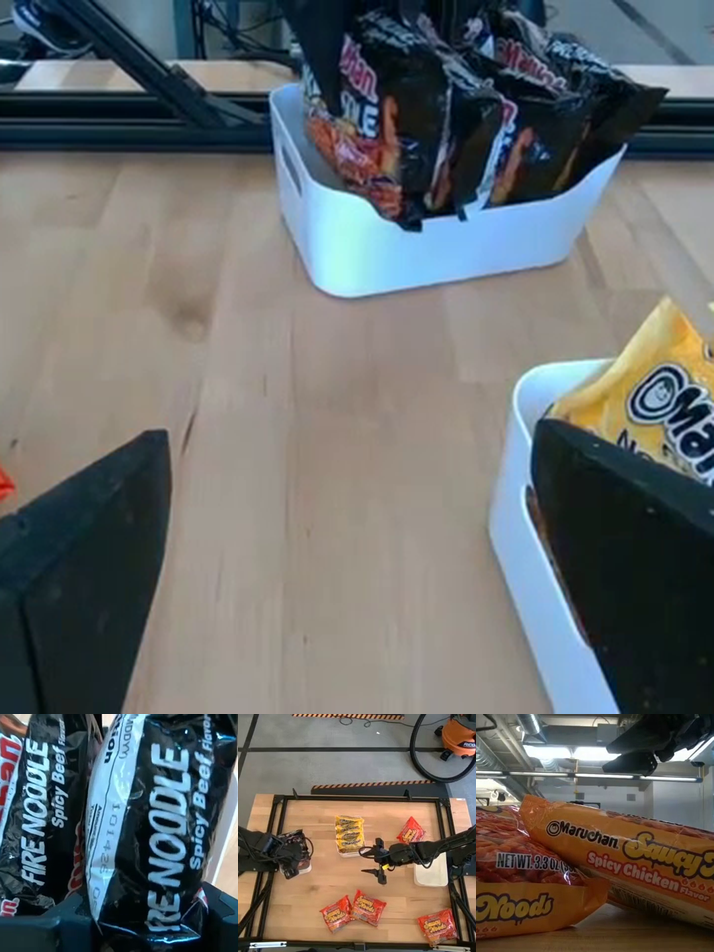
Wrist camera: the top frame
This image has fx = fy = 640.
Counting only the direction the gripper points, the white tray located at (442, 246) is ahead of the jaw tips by 28.2 centimetres.
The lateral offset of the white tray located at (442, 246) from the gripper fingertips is 8.4 centimetres to the right.
